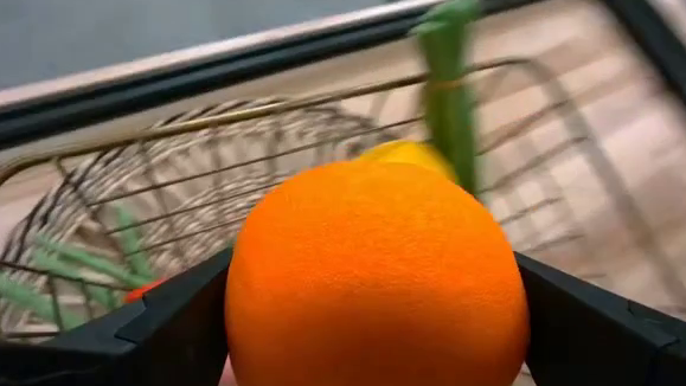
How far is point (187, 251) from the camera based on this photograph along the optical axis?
0.26m

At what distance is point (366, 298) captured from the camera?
0.07m

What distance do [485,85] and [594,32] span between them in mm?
210

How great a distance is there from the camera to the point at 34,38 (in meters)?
1.16

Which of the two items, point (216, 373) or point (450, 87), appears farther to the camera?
point (450, 87)

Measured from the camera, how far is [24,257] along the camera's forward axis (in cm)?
23.1

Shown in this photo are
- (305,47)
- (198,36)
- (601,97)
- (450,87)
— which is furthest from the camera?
(198,36)

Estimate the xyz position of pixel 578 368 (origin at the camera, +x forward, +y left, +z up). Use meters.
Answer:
(0.075, -0.047, -0.035)

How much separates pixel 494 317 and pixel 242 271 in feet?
0.17

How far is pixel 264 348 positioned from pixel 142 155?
9.46 inches

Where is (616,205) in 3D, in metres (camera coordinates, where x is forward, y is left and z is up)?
(0.386, -0.278, -0.013)

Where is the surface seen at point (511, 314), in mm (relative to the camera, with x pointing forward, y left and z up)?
(77, -34, -25)

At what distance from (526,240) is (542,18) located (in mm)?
290

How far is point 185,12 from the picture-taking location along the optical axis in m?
1.34

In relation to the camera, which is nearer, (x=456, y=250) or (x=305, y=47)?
(x=456, y=250)

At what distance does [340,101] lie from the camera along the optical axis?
32.8 cm

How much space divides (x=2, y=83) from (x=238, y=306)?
141.9 cm

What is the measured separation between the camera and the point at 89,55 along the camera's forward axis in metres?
1.19

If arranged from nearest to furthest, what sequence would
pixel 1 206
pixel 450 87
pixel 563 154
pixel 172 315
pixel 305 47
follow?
pixel 172 315 → pixel 450 87 → pixel 1 206 → pixel 305 47 → pixel 563 154

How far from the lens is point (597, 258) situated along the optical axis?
355 mm

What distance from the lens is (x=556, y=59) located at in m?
0.44

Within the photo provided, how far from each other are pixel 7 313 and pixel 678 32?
29.63 inches

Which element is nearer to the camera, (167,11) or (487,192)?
(487,192)
